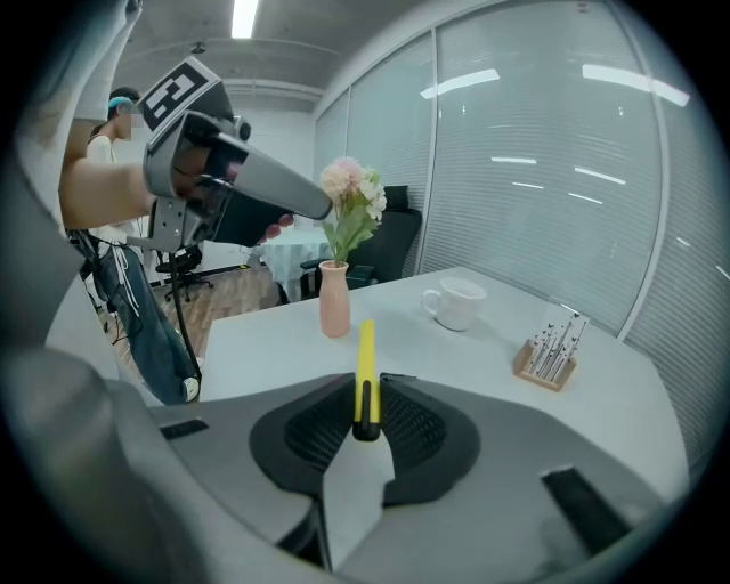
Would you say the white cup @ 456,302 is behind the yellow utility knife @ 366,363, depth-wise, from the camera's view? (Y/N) Y
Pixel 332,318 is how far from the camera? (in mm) Estimated at 295 millimeters.
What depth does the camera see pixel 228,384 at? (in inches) I'd estimate 7.6 inches.
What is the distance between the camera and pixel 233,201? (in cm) Approximately 12.4 centimeters.
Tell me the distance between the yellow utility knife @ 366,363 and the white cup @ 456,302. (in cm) About 26.7 centimeters apart.
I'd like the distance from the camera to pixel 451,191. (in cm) That's 79.4 centimeters.
